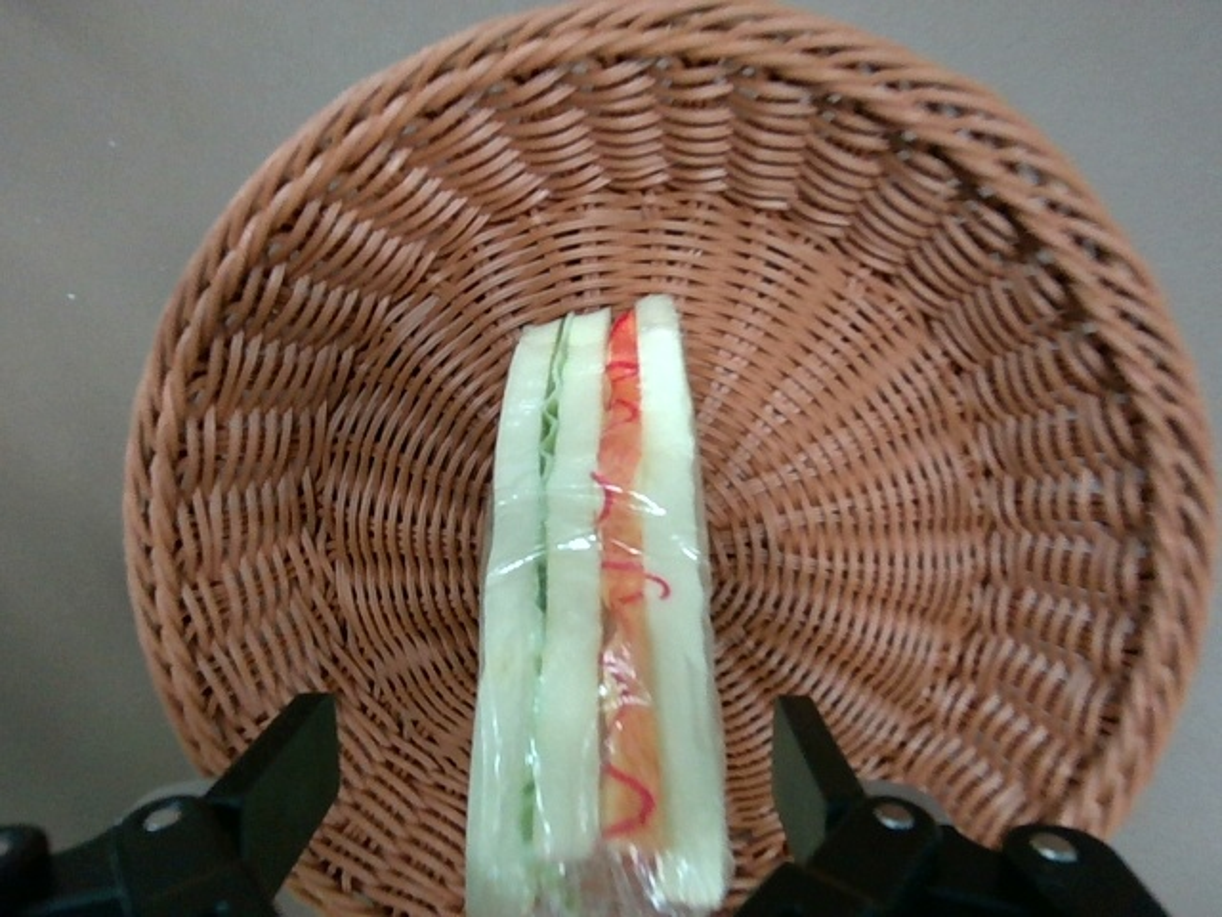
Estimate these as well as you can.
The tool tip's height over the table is 9.6 centimeters.
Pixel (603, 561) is 9.4 centimeters above the table.
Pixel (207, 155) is 0.0 centimeters above the table.
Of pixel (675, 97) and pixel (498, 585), pixel (498, 585) is higher.
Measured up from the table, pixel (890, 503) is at 1.8 centimeters.
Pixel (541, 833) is 12.3 centimeters above the table.
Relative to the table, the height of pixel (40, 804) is 0.0 centimeters.
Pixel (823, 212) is 2.3 centimeters above the table.
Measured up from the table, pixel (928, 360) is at 1.6 centimeters.
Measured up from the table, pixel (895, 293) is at 1.8 centimeters.
